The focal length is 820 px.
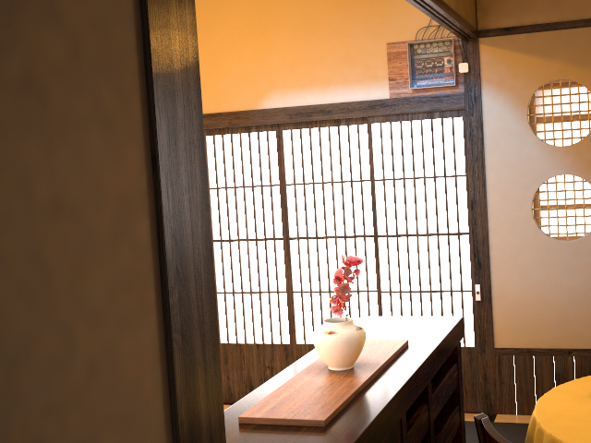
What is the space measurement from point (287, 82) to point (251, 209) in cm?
270

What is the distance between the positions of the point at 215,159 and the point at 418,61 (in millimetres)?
1637

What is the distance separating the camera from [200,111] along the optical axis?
5.43 ft

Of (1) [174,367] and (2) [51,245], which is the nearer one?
(2) [51,245]

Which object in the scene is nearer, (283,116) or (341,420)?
(341,420)

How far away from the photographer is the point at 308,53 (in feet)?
18.2

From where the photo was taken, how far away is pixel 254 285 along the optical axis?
8.18 metres

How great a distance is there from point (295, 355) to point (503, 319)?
1.51m

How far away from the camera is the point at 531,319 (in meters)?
5.16

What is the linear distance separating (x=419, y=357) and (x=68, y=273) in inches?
77.0

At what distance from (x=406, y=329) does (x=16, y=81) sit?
2.57m

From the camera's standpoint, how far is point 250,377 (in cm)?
599

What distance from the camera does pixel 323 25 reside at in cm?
550

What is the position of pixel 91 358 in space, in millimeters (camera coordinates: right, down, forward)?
(-320, 216, 1325)

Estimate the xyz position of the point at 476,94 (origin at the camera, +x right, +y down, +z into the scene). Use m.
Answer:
(1.16, -0.81, 5.15)

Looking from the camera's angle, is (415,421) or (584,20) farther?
(584,20)

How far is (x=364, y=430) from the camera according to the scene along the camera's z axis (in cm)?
225

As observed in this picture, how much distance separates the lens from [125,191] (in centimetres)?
142

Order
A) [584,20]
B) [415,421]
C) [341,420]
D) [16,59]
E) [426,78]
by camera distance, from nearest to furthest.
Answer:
[16,59] < [341,420] < [415,421] < [584,20] < [426,78]

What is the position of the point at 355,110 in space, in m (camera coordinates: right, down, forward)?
(0.40, -0.75, 5.46)

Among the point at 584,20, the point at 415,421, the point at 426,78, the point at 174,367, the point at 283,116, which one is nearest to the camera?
the point at 174,367

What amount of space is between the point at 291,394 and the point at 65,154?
150cm

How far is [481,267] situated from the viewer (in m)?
5.24
